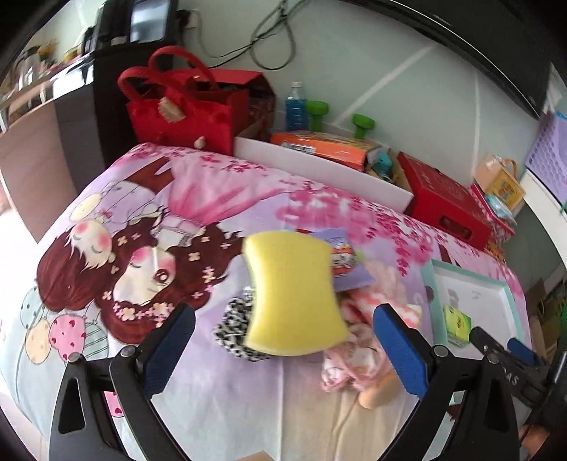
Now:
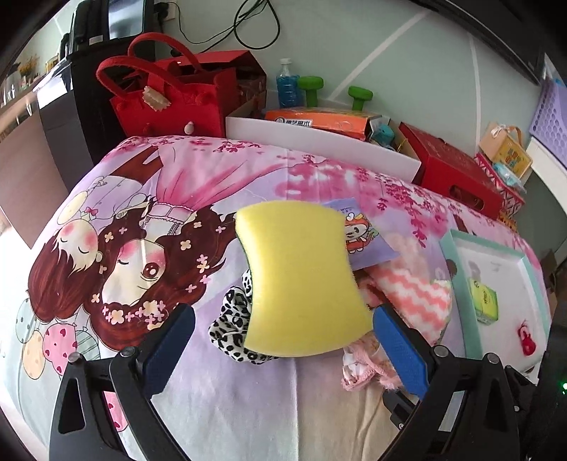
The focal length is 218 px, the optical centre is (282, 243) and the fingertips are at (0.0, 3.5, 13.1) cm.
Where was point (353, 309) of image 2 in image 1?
[333, 323]
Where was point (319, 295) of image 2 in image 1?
[308, 310]
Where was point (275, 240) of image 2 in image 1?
[275, 263]
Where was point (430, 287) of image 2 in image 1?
[402, 309]
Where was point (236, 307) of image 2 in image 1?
[238, 314]
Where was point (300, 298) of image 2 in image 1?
[293, 311]
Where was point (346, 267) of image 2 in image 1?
[329, 289]
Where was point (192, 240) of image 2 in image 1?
[200, 253]
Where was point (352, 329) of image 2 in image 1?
[332, 338]
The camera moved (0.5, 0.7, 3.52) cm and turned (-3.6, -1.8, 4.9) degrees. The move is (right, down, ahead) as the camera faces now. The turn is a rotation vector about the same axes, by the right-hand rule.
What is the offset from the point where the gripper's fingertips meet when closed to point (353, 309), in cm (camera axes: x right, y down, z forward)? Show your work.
In image 1: (333, 323)
Lens distortion: small
With the camera's turn undone = (333, 323) rotated by (3.6, 1.8, -4.9) degrees = (345, 304)
Disparity in x = 345 - 353 = -8 px, too small to triangulate
Depth by eye ≈ 11.7 cm
Right of the camera ≈ 4.1 cm
Down from the camera ≈ 3.7 cm
From the fingertips = (right, down, depth) - fingertips = (4.1, 3.7, 11.7) - (0.0, 3.5, 13.1) = (4.1, 0.2, -1.4) cm
Between the fingers? maybe
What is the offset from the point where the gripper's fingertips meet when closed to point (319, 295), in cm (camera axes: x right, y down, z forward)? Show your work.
In image 1: (308, 310)
Lens distortion: small
With the camera's turn undone = (308, 310) rotated by (3.6, 1.8, -4.9) degrees = (319, 293)
Disparity in y = 293 - 295 = -2 px, too small to triangulate
Depth by eye ≈ 11.5 cm
Right of the camera = (x - centre x) * depth / focal length = (319 - 282) * 11.5 / 218 = 2.0 cm
Down from the camera = (y - centre y) * depth / focal length = (295 - 243) * 11.5 / 218 = 2.7 cm
From the fingertips = (right, down, depth) - fingertips = (2.0, 2.7, 11.5) - (0.0, 3.5, 13.1) = (2.0, -0.8, -1.6) cm
Between the fingers? maybe
